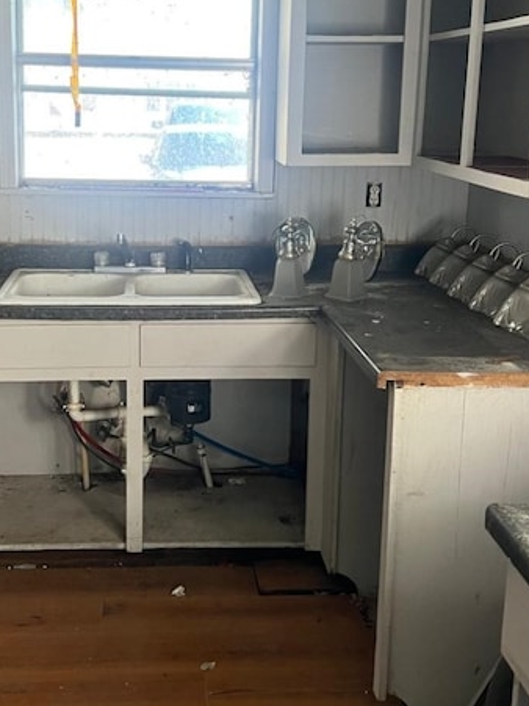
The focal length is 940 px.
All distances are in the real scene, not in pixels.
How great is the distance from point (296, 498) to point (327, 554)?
1.37 feet

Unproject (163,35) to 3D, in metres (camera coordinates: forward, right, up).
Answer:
(3.26, -0.36, 1.13)

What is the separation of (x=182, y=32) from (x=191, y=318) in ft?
3.63

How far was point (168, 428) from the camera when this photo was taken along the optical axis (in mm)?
3453

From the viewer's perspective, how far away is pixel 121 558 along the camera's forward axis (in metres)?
3.10

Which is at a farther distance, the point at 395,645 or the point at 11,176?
the point at 11,176

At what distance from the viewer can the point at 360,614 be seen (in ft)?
9.43

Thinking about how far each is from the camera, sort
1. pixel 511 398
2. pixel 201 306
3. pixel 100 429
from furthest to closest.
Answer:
pixel 100 429 > pixel 201 306 > pixel 511 398

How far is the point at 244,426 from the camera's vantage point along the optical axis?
3.62 metres

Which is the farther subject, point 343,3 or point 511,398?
point 343,3

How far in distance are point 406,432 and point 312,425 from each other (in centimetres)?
81

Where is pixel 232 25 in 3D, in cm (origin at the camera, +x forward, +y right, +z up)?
(329, -11, 117)

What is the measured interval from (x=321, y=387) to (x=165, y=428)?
0.74 m

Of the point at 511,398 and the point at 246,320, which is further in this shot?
the point at 246,320

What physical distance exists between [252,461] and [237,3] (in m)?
1.69

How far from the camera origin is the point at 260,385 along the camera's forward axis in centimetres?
358

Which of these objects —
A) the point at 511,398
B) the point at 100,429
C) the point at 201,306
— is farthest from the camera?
the point at 100,429

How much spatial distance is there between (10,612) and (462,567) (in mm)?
1327

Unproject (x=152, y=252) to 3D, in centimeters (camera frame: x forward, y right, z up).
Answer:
(336, -40, 36)

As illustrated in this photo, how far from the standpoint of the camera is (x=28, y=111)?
3277mm

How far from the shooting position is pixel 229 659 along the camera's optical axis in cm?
261

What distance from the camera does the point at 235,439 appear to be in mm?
3624

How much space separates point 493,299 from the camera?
2.76 m
